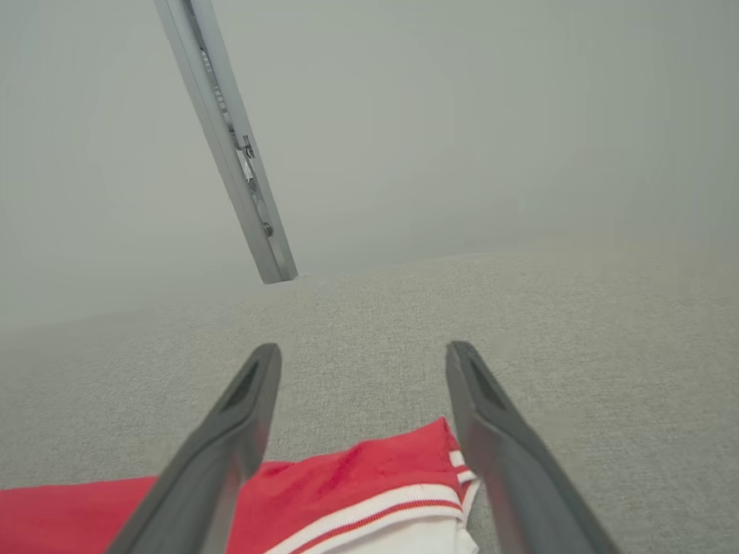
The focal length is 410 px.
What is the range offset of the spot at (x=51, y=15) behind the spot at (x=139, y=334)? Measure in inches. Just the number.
7.9
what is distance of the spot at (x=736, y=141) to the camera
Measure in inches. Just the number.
23.8
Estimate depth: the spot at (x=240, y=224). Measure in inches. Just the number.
28.7
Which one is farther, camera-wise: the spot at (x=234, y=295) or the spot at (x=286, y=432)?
spot at (x=234, y=295)
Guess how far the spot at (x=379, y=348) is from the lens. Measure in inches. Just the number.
11.8
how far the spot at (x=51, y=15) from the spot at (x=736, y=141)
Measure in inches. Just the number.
39.5
